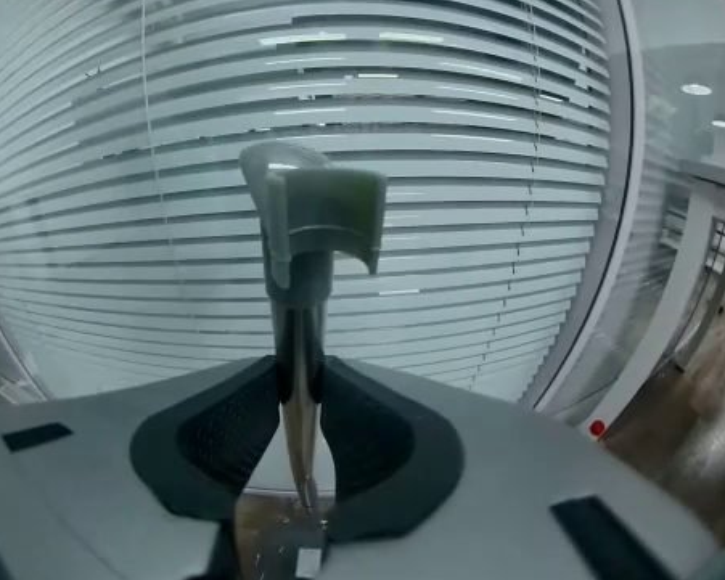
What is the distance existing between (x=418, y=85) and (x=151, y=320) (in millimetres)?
404

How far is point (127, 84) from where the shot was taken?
0.105 m

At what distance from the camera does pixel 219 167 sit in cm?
17.4

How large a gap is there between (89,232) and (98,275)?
6.1 cm

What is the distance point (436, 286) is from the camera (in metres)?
0.286

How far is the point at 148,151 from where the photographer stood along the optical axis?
0.483ft

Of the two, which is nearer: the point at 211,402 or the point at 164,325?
the point at 211,402

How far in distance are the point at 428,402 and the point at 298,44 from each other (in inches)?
9.82

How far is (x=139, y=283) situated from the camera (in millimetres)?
216

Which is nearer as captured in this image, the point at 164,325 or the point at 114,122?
the point at 114,122

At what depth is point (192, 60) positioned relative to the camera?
4.51 inches

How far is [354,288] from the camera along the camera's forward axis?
0.881 ft

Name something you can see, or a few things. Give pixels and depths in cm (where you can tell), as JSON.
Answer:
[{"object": "pan", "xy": [270, 569]}, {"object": "handle", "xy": [306, 224], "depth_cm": 7.3}]

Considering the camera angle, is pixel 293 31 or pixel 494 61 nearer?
pixel 293 31

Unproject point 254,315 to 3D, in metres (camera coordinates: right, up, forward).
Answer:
(-0.124, -0.033, 0.268)

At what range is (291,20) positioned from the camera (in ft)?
0.391

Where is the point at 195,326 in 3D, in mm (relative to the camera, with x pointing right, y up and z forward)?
(-205, -54, 261)

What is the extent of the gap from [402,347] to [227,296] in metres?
0.229
